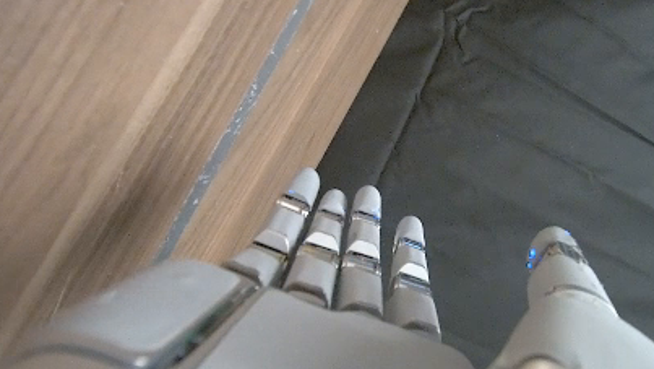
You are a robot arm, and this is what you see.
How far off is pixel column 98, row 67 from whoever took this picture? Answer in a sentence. I'd say 166 mm.
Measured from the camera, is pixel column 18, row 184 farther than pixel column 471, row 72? nope
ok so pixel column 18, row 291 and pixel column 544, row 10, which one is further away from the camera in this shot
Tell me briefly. Pixel column 544, row 10, by depth.
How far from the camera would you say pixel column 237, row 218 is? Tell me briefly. 363 mm from the camera.
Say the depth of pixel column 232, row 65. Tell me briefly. Somewhere near 244 mm.
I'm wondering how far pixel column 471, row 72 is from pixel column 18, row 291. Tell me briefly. About 528 mm.
